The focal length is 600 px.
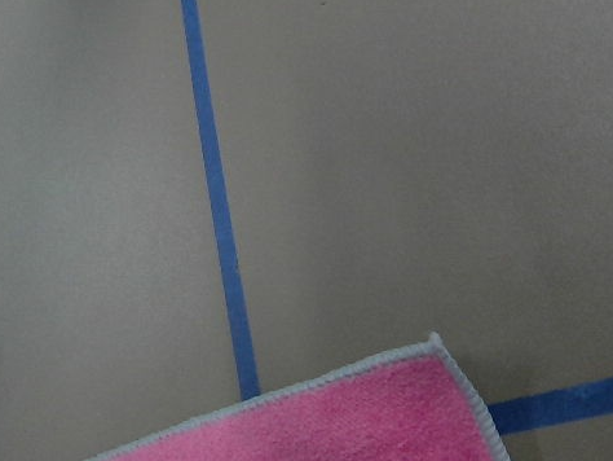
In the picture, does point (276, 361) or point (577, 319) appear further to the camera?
point (276, 361)

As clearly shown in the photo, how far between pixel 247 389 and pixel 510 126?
0.482 ft

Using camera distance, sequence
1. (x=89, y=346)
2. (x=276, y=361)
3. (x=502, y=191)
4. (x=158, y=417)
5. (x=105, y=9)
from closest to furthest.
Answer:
(x=502, y=191)
(x=276, y=361)
(x=158, y=417)
(x=89, y=346)
(x=105, y=9)

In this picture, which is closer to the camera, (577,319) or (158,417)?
(577,319)

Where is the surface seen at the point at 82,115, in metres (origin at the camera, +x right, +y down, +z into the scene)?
(-0.132, -0.067, 0.356)

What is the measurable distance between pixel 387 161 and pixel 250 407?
0.377ft

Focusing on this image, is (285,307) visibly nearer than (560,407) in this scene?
No

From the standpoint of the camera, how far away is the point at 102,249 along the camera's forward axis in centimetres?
32.0

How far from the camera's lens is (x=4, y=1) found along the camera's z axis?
0.436 metres

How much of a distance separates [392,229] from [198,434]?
12.1 centimetres

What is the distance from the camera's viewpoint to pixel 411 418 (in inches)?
8.15

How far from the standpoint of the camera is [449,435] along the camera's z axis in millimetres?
198

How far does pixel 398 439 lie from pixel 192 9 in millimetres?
241

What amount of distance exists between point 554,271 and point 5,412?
11.88 inches

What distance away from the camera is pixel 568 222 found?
0.638ft

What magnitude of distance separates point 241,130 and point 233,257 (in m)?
0.061

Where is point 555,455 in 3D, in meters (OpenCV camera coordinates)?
(0.077, 0.069, 0.181)

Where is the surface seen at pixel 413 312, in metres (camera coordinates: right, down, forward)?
(0.039, 0.030, 0.217)

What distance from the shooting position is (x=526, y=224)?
20.1 cm

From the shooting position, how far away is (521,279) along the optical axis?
198 millimetres

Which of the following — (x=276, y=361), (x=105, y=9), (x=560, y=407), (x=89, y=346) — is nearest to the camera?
(x=560, y=407)

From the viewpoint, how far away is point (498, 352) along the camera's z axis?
0.647 ft

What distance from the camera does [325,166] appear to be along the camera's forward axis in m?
0.252
